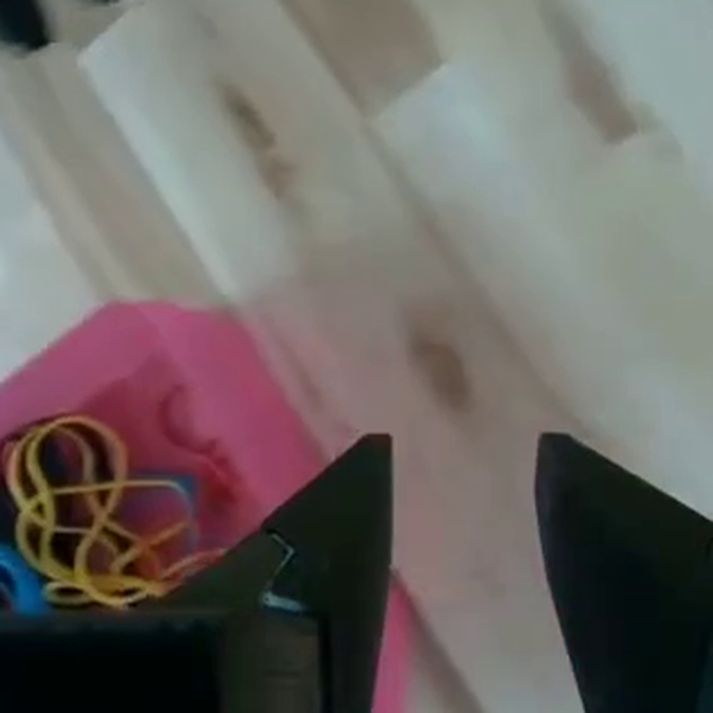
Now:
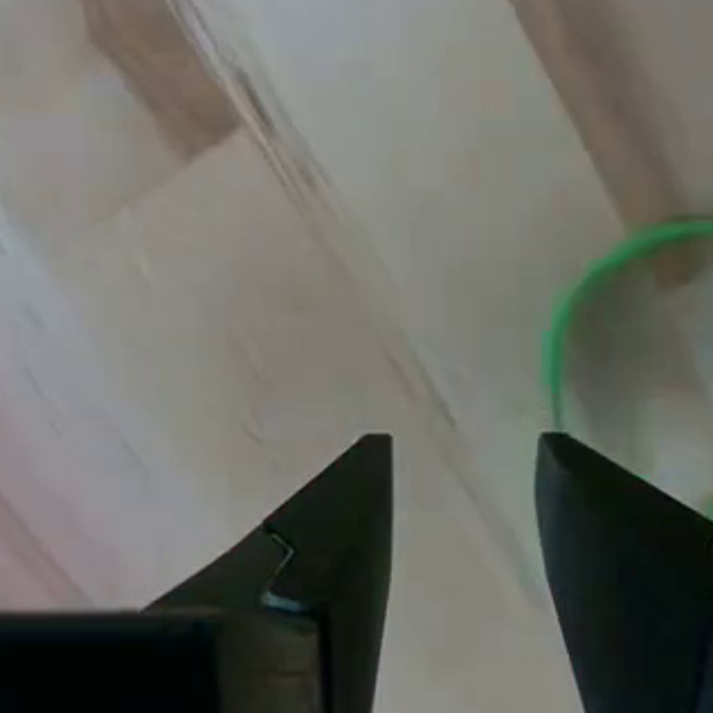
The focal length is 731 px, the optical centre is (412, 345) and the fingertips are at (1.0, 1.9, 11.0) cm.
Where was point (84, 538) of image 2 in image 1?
[550, 349]
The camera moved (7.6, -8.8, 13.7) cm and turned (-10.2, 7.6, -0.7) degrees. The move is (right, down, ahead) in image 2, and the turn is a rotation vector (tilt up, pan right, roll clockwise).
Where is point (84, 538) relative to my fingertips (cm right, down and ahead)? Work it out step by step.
Same point in image 1: (550, 349)
Lens distortion: small
Corrected for the turn = (550, 349) rotated by (10.2, -7.6, 0.7) degrees = (453, 220)
Parallax in x = 453 - 84 = 369 px
Pixels from centre = 453 - 412 = 41 px
Depth = (focal length × move right - pixels from centre × move ahead) / parallax = (731 × 7.6 - 41 × 13.7) / 369 = (5555.6 - 561.7) / 369 = 4993.9 / 369 = 13.5 cm
Right of the camera = (x - centre x) × depth / focal length = (84 - 412) × 13.5 / 731 = -6.1 cm
Down from the camera = (y - centre y) × depth / focal length = (538 - 345) × 13.5 / 731 = 3.6 cm
Offset = (right, down, depth) - fingertips = (-6.1, 3.6, 13.5) - (1.0, 1.9, 11.0) = (-7.1, 1.7, 2.5) cm
Would the fingertips close on that exact spot? no
